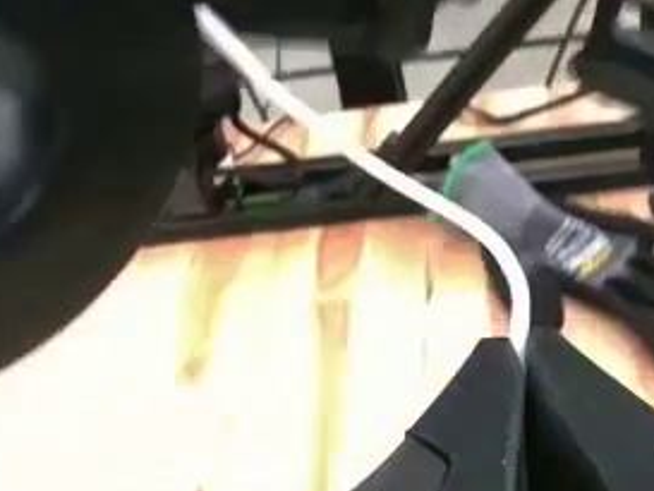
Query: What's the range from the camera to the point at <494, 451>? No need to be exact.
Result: 0.07m from the camera.
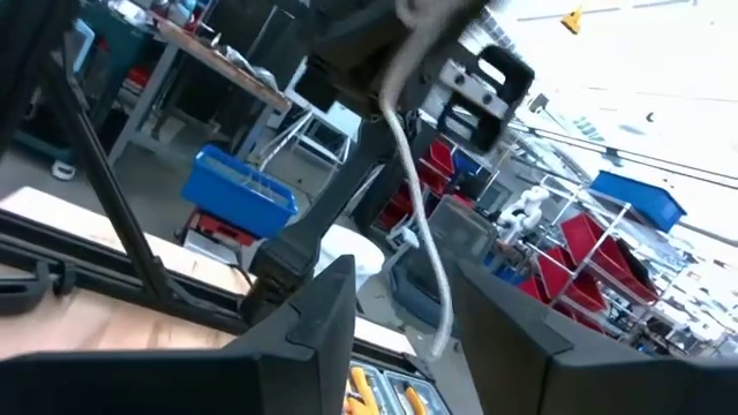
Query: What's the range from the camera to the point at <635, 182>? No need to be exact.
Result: 2.71m from the camera.
